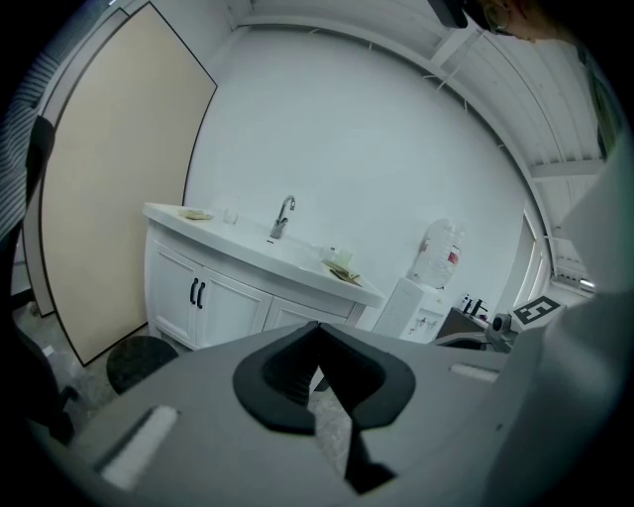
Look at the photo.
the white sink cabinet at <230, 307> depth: 0.507 metres
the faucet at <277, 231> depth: 0.823 metres
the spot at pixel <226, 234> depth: 0.600 metres
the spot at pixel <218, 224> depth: 0.704 metres
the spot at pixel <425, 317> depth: 0.775 metres
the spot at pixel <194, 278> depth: 0.477 metres
